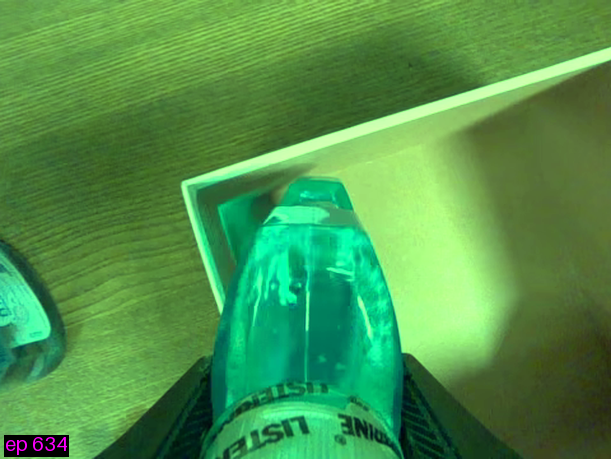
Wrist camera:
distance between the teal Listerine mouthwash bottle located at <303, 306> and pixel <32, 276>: 21.2 cm.
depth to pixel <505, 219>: 24.4 cm.
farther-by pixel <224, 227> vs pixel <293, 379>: 11.0 cm.
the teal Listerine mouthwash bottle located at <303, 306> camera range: 7.8 cm.
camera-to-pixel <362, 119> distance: 24.5 cm.
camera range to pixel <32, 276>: 22.7 cm.
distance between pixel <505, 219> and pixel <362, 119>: 10.5 cm.
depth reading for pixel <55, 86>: 23.7 cm.
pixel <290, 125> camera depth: 24.2 cm.
